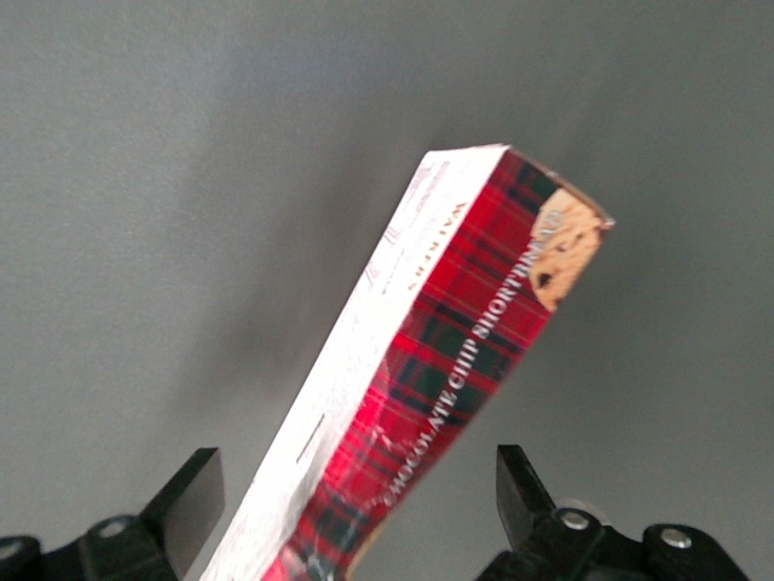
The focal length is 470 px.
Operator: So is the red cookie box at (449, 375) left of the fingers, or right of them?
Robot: Right
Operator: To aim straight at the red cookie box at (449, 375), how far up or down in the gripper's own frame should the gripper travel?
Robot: Up by 3.8 cm
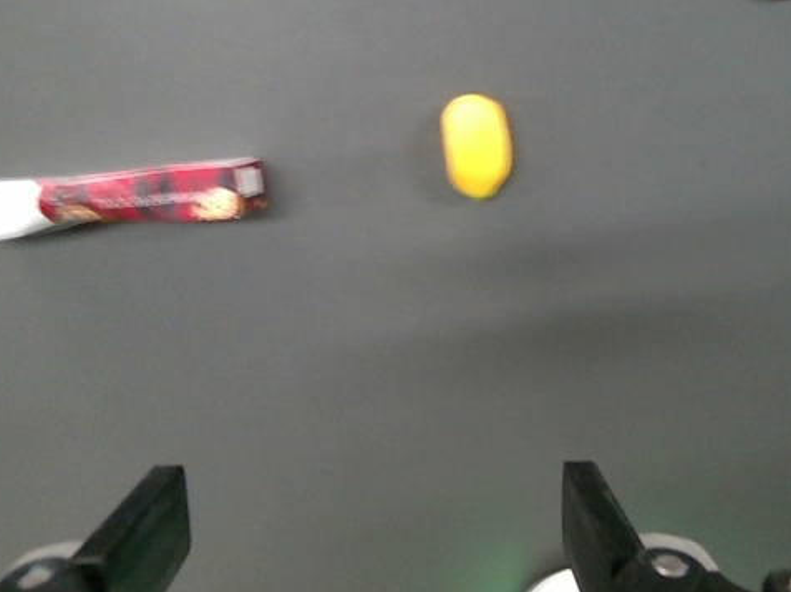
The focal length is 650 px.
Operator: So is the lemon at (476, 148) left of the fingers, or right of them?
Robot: Right
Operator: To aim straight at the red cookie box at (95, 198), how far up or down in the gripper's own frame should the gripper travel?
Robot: Up by 4.1 cm
